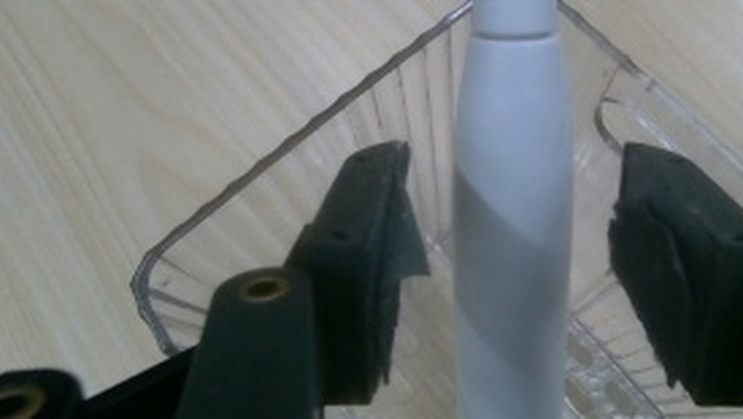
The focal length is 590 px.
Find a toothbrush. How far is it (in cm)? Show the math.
Location: (511, 114)
Opposite edges: (457, 148), (571, 148)
Size in pixels = 571 - 457 = 114 px
Real size ≈ 1.8 cm
Distance = focal length · real size / size in pixels = 590 · 1.8 / 114 = 9.3 cm
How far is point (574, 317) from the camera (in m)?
0.197
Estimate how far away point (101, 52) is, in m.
0.233
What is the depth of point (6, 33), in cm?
23.5
